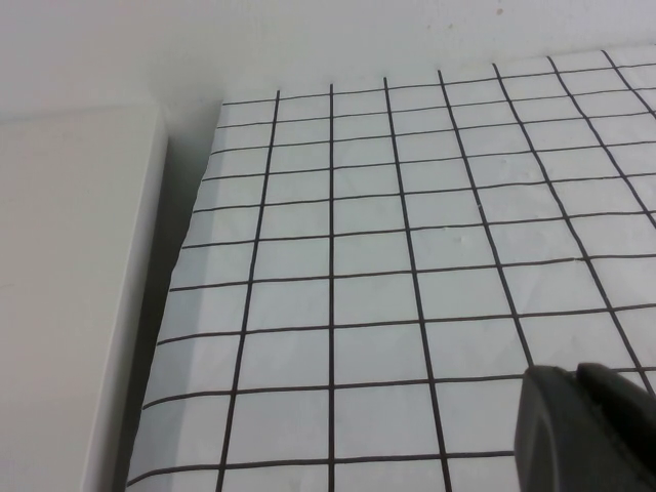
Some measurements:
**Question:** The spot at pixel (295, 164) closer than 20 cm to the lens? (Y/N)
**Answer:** N.

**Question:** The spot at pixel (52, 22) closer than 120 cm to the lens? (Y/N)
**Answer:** Y.

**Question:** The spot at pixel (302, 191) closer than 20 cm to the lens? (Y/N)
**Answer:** N.

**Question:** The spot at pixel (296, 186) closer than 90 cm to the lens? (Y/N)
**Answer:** Y.

